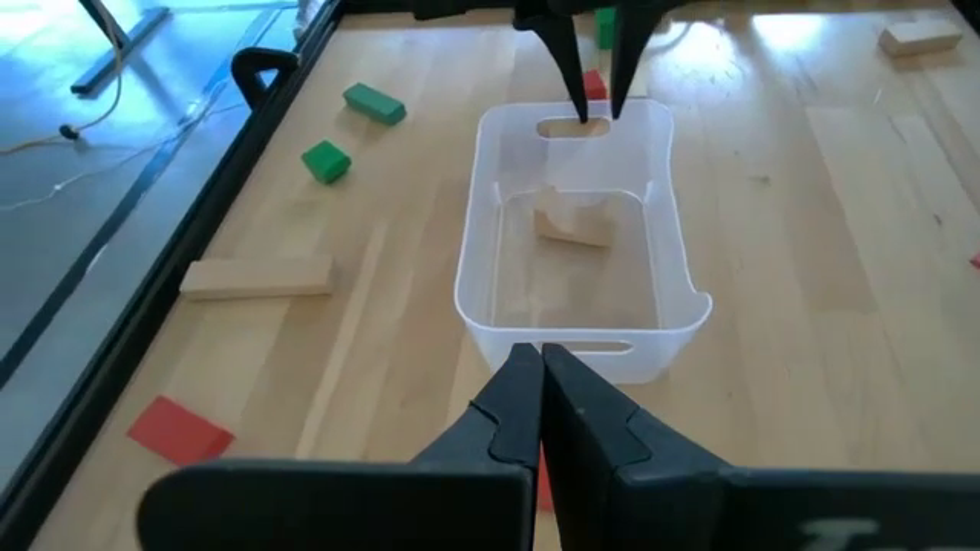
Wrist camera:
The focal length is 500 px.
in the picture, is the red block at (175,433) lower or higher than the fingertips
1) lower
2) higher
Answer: 1) lower
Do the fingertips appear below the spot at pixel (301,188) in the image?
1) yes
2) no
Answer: 1) yes
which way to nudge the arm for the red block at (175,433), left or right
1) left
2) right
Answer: 1) left
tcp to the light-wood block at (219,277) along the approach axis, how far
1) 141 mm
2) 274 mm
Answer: 2) 274 mm
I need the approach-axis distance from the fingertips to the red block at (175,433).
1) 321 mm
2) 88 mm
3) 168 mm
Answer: 3) 168 mm
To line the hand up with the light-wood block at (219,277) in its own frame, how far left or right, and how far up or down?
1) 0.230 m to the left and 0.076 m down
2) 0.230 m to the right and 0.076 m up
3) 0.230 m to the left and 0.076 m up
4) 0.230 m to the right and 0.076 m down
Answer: 1) 0.230 m to the left and 0.076 m down
